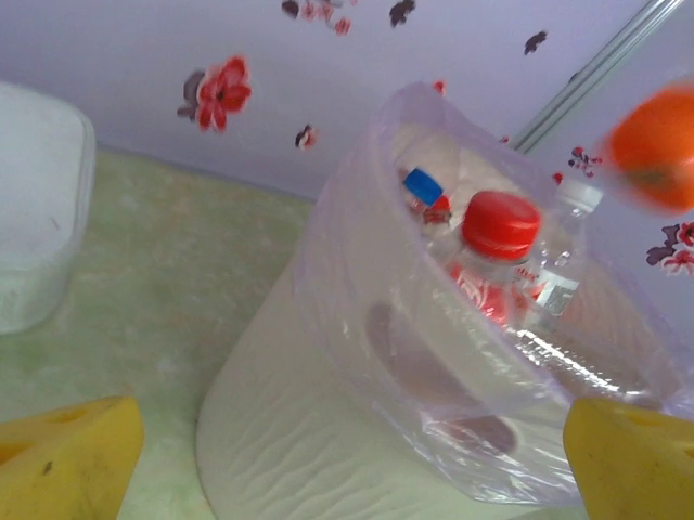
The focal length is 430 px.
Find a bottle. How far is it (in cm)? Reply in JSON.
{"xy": [557, 264], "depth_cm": 33.8}
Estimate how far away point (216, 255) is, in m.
0.537
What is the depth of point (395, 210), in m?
0.187
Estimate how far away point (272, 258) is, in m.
0.597
